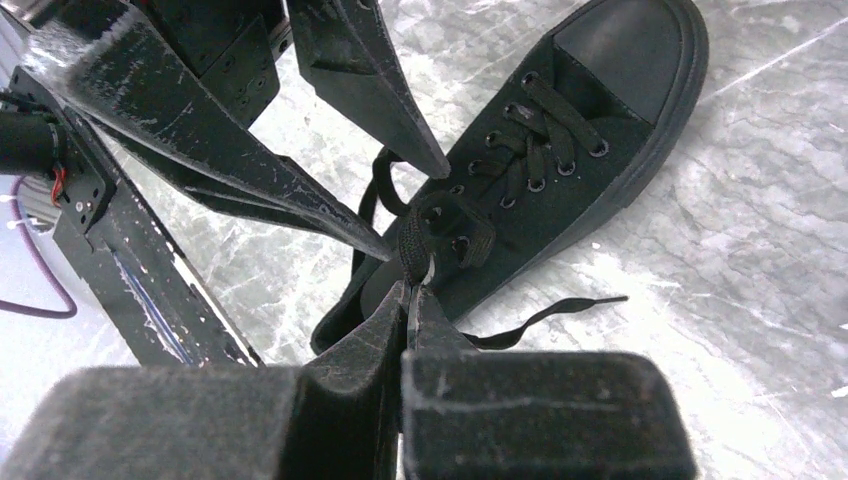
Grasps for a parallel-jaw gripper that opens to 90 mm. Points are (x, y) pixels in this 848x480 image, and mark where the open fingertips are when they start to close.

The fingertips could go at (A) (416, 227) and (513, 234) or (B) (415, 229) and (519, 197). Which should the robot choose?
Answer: A

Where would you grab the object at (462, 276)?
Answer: [[419, 182], [511, 246]]

